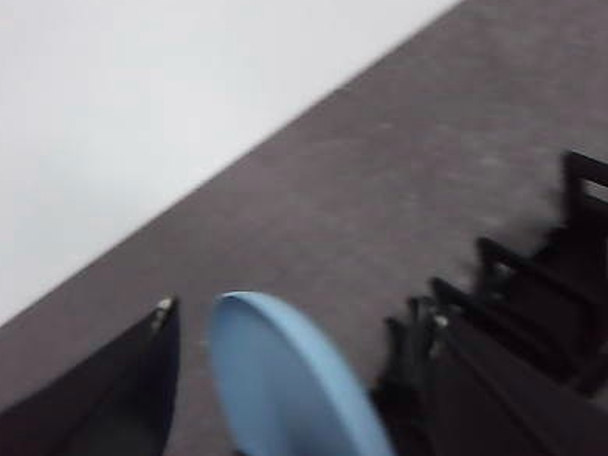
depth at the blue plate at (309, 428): 47.8 centimetres
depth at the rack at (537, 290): 52.6 centimetres
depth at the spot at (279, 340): 46.5 centimetres
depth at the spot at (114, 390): 10.0 centimetres
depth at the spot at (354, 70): 92.4 centimetres
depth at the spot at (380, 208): 71.7 centimetres
